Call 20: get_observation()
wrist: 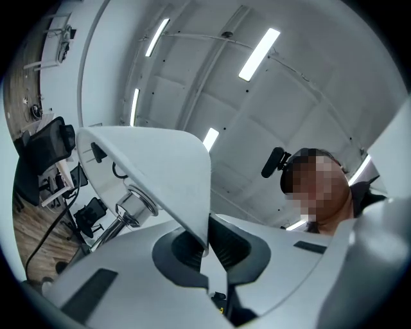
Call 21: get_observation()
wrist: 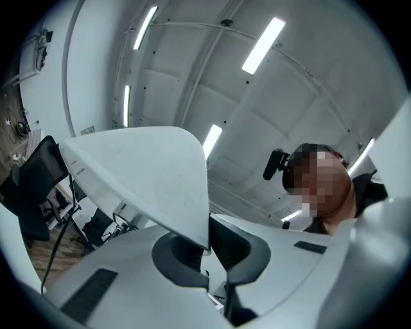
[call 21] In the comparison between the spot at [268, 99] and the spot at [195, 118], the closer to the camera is the spot at [268, 99].
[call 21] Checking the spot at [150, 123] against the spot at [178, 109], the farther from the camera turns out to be the spot at [150, 123].
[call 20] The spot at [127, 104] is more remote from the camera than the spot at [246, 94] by 0.83m.
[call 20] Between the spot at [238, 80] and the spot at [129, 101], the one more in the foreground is the spot at [238, 80].
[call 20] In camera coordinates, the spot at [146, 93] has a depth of 2.47m.
